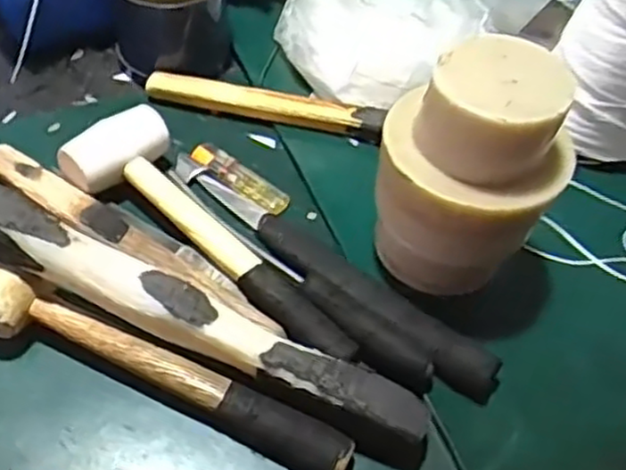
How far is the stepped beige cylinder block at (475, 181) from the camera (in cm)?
44.5
